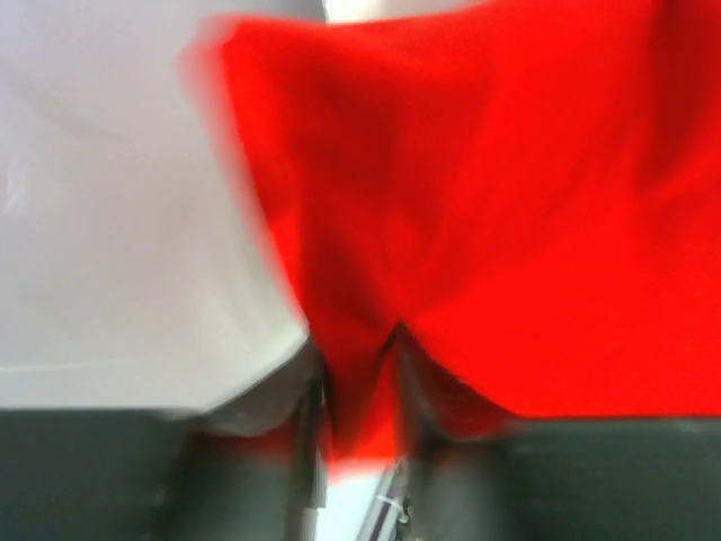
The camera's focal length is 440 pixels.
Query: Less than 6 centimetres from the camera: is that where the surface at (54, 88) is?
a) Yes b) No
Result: b
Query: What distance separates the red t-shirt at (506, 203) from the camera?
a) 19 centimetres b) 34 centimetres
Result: a
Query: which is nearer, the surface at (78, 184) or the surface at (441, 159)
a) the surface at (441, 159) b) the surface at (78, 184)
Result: b
